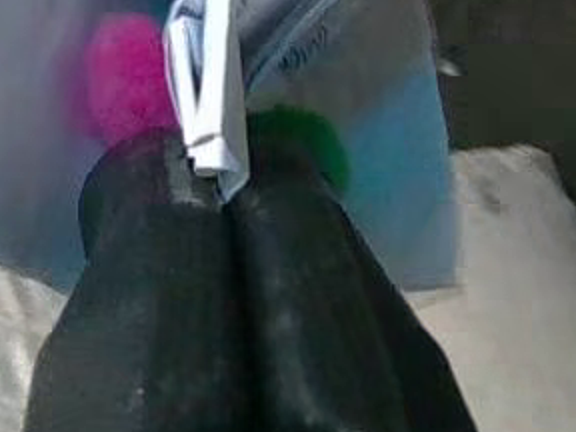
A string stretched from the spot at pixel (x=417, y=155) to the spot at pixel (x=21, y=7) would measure 7 cm.
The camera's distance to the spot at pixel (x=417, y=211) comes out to 14 cm.
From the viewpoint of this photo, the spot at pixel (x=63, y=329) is 7 cm away.
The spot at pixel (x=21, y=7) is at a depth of 11 cm.
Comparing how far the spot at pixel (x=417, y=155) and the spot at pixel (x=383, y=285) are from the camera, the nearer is the spot at pixel (x=383, y=285).
